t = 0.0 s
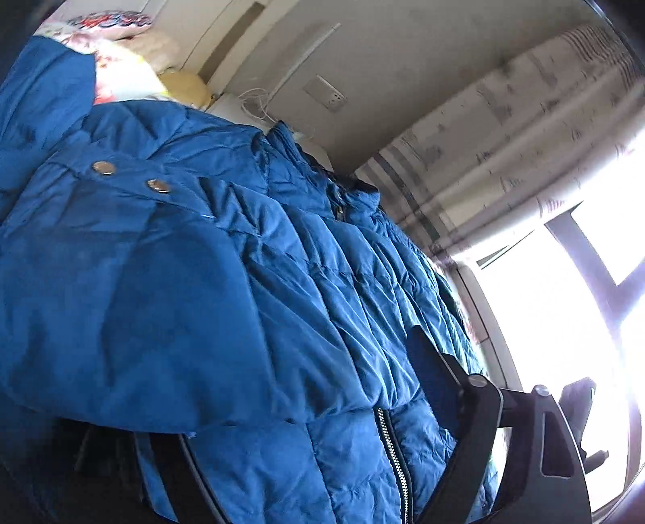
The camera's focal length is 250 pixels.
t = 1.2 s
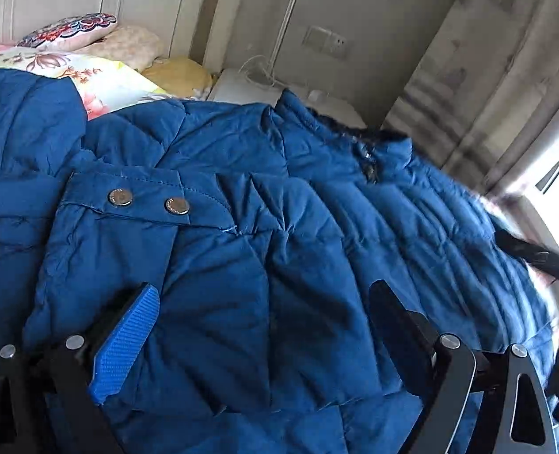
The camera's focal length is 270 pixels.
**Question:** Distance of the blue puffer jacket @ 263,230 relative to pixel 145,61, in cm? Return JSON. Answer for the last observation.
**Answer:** {"estimate_cm": 79}

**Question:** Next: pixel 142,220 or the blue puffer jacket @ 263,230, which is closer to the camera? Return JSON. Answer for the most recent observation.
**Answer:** {"estimate": "pixel 142,220"}

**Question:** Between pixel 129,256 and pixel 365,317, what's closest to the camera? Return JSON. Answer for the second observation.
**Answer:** {"estimate": "pixel 129,256"}

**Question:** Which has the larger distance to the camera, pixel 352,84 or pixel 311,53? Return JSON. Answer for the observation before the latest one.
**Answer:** {"estimate": "pixel 352,84"}

